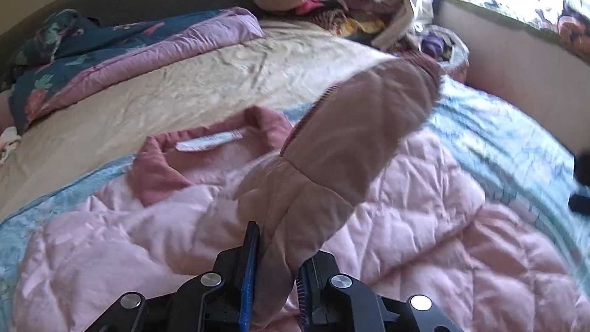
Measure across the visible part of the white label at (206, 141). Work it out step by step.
Real size ≈ 9.5 cm
Endpoints: (176, 149), (241, 134)
Size in the image = √((241 − 176)² + (149 − 134)²) = 67 px
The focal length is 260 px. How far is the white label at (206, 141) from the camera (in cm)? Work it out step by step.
Distance from the camera = focal length × real size / size in the image = 260 × 9.5 / 67 = 36.9 cm
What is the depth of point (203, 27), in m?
0.98
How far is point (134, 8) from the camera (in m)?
1.29
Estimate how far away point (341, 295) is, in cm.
7.0
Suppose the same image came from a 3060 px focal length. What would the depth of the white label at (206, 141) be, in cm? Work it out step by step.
Distance from the camera = focal length × real size / size in the image = 3060 × 9.5 / 67 = 433.9 cm
